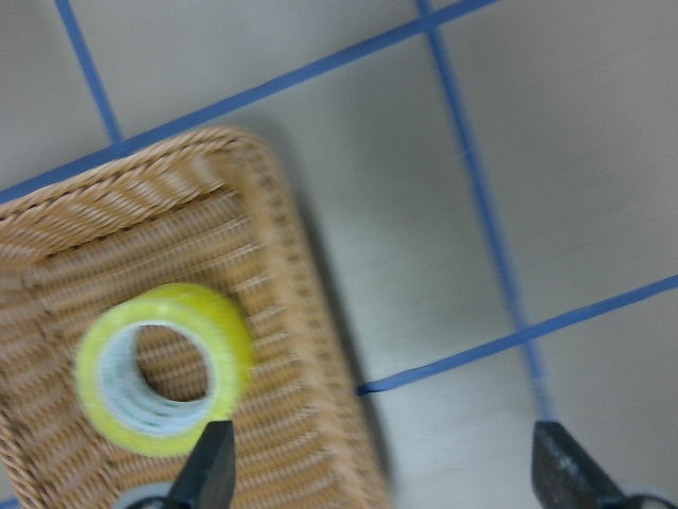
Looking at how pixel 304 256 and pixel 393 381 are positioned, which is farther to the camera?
pixel 393 381

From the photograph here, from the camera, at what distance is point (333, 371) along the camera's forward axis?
12.92 inches

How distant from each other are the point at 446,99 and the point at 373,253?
0.114m

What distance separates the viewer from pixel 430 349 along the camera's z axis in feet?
1.177

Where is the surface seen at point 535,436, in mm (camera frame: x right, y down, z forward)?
(50, 49, 131)

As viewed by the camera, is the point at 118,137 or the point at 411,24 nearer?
the point at 411,24

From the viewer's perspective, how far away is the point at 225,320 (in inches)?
11.73

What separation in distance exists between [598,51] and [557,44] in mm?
26

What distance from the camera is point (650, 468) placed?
14.54 inches

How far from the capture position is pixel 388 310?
0.355 metres

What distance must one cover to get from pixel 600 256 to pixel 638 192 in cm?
4.8

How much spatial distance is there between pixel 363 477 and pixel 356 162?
21.3cm

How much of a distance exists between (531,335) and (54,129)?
0.361 meters

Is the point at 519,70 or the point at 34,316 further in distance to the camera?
the point at 34,316

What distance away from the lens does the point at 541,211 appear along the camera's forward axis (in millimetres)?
336

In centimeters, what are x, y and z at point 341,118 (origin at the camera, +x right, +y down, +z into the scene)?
(-0.4, -9.0, 33.1)

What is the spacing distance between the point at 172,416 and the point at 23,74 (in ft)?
0.813

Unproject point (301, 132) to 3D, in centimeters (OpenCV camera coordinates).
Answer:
(-3.1, -8.1, 33.4)

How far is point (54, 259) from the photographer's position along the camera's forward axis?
34.1 cm

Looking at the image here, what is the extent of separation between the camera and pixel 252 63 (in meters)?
0.325

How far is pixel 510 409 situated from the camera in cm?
36.5
